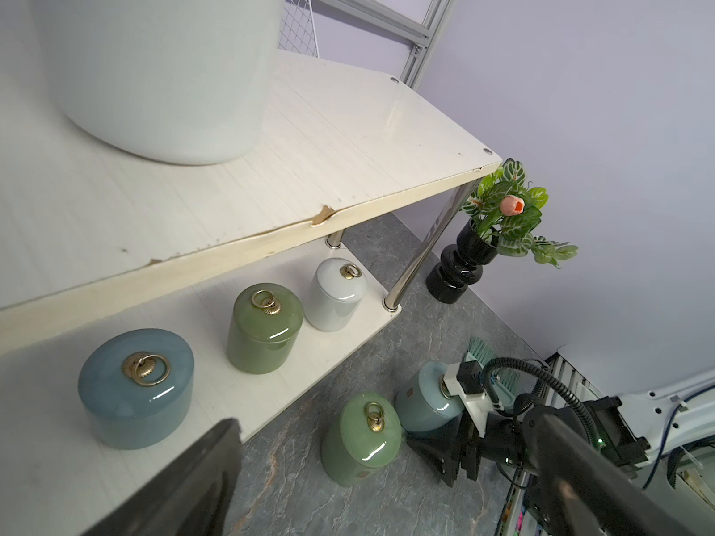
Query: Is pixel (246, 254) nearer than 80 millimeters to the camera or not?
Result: No
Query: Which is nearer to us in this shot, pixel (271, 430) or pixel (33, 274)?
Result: Pixel (33, 274)
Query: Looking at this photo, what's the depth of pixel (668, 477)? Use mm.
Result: 596 millimeters
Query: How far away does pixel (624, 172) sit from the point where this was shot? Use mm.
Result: 559 millimeters
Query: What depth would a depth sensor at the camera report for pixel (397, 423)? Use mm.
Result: 367 millimeters
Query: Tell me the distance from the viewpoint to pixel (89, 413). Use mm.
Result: 248 millimeters
